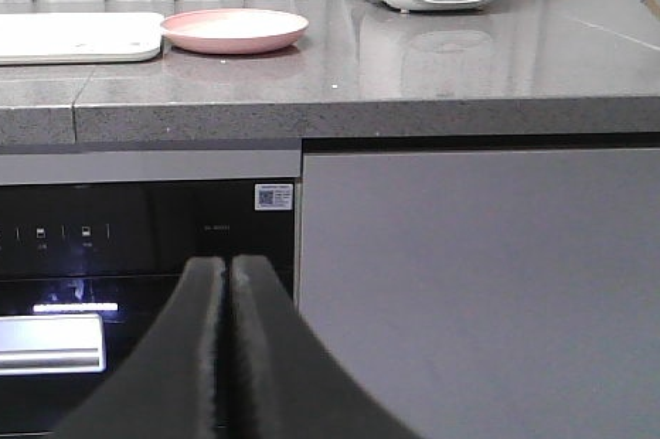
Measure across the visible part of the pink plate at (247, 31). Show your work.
Real size ~ 18.3 cm
Endpoints: (163, 31), (303, 31)
Size in pixels = 303 - 163 = 140 px
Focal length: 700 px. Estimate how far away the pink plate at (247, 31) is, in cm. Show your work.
Depth = focal length * real size / size in pixels = 700 * 18.3 / 140 = 91.5 cm
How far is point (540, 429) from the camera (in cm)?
85.9
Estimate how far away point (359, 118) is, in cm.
71.3
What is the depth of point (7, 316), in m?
0.781
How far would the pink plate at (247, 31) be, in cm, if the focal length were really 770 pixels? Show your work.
Depth = focal length * real size / size in pixels = 770 * 18.3 / 140 = 100.7 cm
